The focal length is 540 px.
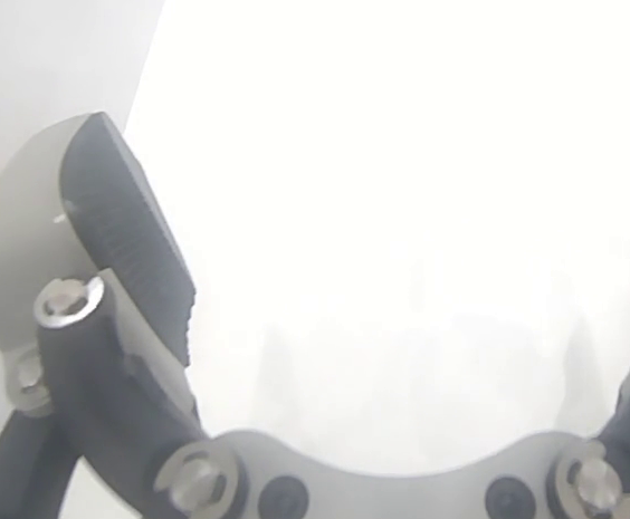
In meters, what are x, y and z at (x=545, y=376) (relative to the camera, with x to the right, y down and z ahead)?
(0.085, 0.044, 0.200)

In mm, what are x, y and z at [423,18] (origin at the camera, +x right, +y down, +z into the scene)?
(60, -135, 279)

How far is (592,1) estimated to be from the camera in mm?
252

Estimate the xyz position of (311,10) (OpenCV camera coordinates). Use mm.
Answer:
(-5, -148, 305)

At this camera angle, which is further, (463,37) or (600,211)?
(463,37)

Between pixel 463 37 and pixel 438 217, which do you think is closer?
pixel 438 217

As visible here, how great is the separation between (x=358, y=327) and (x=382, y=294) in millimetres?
17

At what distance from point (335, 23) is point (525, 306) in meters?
0.19

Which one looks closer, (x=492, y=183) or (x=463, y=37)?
(x=492, y=183)

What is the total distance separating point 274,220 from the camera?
258 mm

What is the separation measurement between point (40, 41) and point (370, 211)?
5.109 ft

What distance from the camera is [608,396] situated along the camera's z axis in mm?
191

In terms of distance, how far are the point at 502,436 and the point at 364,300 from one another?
73 mm

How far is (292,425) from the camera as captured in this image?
0.731 ft

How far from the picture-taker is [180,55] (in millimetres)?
317

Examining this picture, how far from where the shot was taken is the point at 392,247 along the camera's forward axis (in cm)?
23.7

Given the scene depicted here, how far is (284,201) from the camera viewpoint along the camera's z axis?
0.855ft

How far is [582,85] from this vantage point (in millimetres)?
237

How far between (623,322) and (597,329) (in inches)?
0.43

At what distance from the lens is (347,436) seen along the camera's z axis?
0.707 feet

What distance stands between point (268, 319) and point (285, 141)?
90 millimetres
